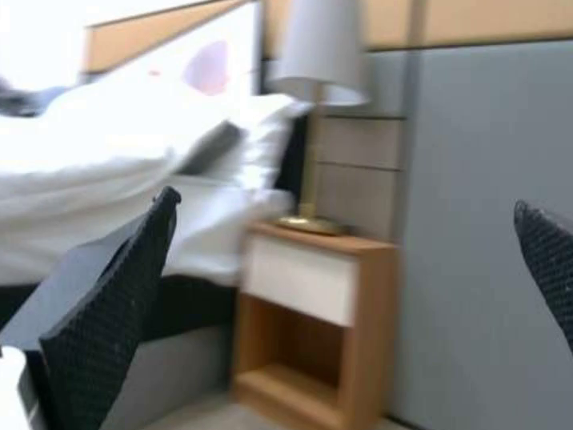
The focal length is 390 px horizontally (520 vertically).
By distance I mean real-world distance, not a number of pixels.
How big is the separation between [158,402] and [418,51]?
108.8 cm

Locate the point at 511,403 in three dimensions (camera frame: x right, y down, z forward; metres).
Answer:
(0.623, 0.392, 1.024)

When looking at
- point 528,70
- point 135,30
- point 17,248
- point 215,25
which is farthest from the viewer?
point 135,30

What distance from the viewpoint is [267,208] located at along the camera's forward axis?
1.282 m

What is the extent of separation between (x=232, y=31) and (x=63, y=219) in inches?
39.82

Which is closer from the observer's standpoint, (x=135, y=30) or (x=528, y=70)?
(x=528, y=70)

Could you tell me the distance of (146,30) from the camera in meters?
2.182

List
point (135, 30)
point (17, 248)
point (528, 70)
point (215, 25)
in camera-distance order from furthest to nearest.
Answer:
1. point (135, 30)
2. point (215, 25)
3. point (528, 70)
4. point (17, 248)

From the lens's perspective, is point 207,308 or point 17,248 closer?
point 17,248

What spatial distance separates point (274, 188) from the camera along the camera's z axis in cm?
149.1

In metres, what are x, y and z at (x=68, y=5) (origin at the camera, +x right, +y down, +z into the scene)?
(-1.486, -1.078, 2.782)

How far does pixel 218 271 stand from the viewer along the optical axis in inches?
45.26

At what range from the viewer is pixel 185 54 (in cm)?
183.4

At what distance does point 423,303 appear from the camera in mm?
1180

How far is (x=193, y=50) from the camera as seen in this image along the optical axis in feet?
5.907

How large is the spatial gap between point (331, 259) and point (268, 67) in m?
0.759

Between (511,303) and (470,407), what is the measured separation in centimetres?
26.4

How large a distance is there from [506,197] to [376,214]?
39.9cm

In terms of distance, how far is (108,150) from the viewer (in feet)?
2.857

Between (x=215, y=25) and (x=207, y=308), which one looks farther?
(x=215, y=25)

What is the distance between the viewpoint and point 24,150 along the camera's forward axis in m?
0.765

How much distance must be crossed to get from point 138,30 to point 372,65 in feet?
4.957

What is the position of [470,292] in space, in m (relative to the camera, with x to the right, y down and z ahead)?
(0.537, 0.169, 1.093)
